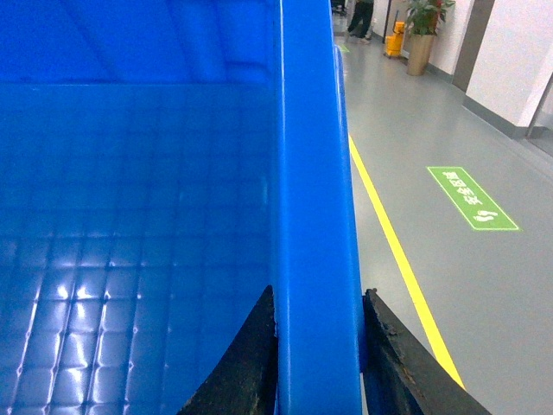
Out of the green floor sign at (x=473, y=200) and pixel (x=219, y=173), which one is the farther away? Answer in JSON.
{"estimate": "green floor sign at (x=473, y=200)"}

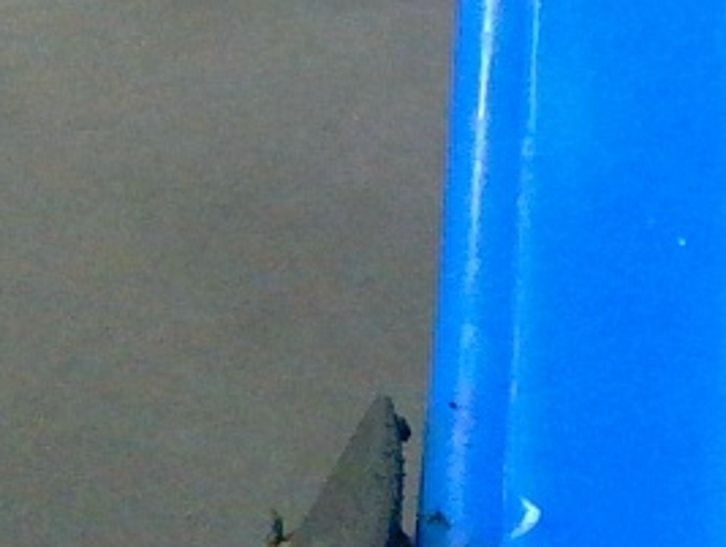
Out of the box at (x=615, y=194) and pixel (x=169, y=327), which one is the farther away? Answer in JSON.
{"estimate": "pixel (x=169, y=327)"}

